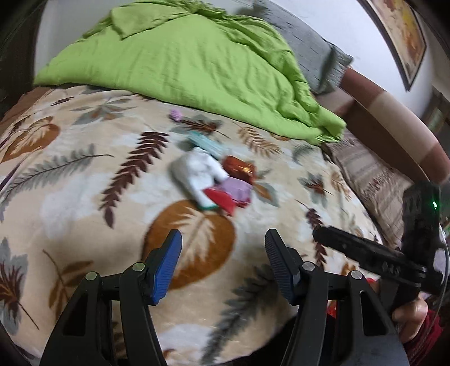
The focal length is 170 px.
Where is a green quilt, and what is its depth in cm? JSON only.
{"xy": [183, 62], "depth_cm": 41.7}
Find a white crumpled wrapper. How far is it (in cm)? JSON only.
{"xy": [194, 174], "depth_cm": 25.0}
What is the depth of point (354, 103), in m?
0.727
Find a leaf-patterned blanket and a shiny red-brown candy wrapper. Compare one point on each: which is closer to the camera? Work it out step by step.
Leaf-patterned blanket: at (84, 197), depth ≈ 17.9 cm
Shiny red-brown candy wrapper: at (239, 167), depth ≈ 33.0 cm
Compare the depths: 17.9 < 33.0
Closer: leaf-patterned blanket
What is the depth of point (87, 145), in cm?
22.8
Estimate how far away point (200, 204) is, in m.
0.250
